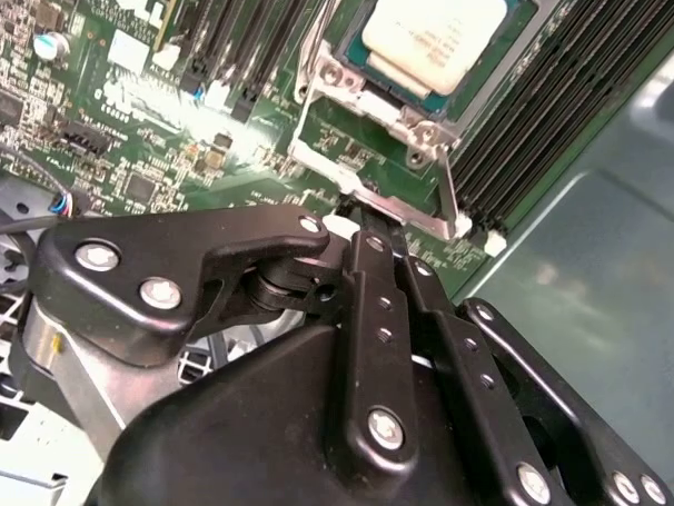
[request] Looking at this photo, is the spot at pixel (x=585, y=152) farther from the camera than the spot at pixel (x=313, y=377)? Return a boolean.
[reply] True
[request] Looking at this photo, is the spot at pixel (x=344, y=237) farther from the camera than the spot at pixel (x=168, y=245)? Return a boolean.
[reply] True
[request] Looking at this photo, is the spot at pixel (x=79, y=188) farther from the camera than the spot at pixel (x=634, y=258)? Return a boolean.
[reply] True
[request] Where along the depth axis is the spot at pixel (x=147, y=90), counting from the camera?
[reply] 17.7 centimeters, roughly.
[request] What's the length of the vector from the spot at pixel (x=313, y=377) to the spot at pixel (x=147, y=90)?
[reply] It's about 15.1 centimeters.
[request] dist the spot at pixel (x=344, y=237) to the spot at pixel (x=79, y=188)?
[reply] Roughly 13.5 centimeters.
